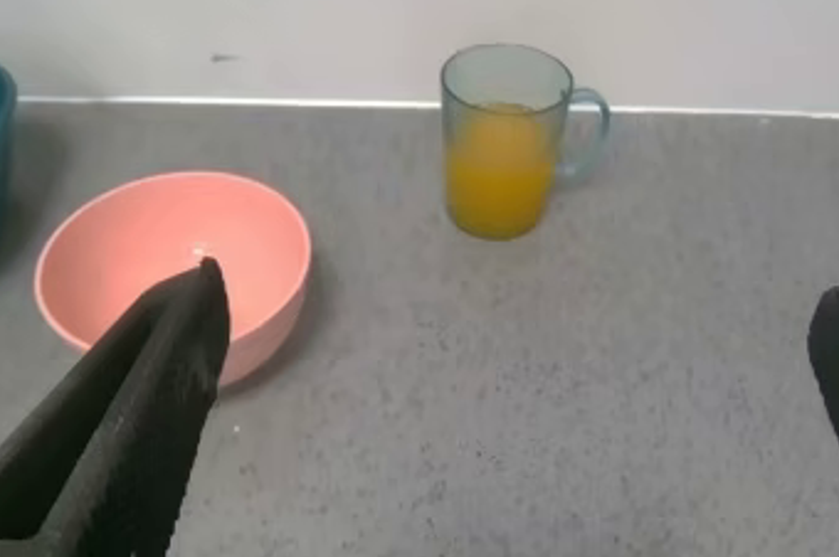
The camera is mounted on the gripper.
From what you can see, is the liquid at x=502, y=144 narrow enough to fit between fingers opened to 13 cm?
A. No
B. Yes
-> B. Yes
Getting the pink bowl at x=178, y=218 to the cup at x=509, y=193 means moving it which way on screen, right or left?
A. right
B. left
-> A. right
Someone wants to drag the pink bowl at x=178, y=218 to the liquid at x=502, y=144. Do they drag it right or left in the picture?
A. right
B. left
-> A. right
